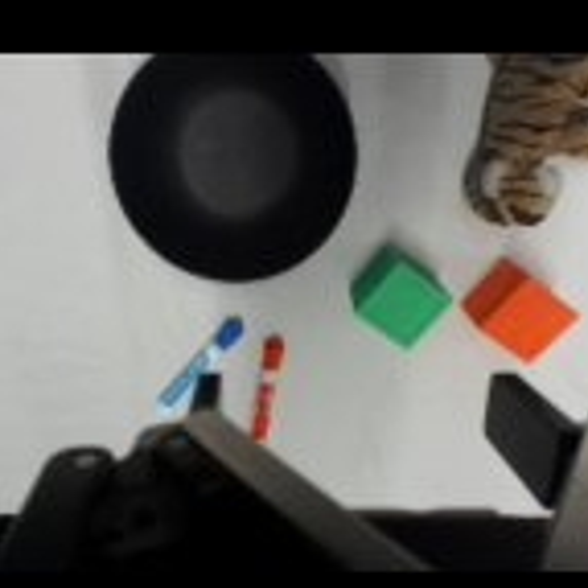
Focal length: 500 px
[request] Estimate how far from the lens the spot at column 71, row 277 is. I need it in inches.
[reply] 17.3 inches
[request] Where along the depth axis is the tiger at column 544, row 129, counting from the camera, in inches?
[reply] 13.6 inches
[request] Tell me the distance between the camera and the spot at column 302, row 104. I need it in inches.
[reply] 14.9 inches
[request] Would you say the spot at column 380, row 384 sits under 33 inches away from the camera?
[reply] yes
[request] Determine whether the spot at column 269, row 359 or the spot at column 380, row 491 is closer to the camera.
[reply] the spot at column 269, row 359
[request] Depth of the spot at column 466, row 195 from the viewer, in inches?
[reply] 16.5 inches
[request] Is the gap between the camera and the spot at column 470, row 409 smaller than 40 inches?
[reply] yes
